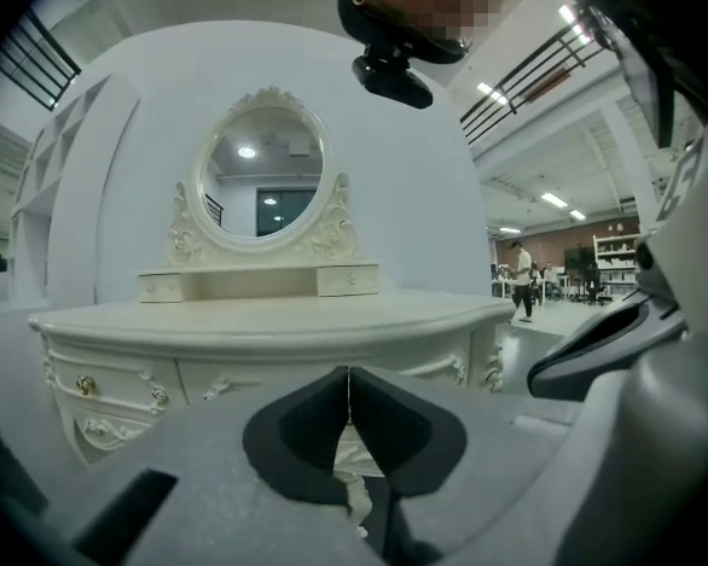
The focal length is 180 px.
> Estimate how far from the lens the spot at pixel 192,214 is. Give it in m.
0.467m.
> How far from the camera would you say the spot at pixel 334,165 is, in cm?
58.6cm.
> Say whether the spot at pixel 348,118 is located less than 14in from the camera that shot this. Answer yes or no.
No.
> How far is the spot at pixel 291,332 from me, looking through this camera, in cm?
17.5cm.
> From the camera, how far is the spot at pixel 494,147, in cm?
213.2cm.
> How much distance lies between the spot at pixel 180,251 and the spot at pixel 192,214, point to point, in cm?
13.2cm.
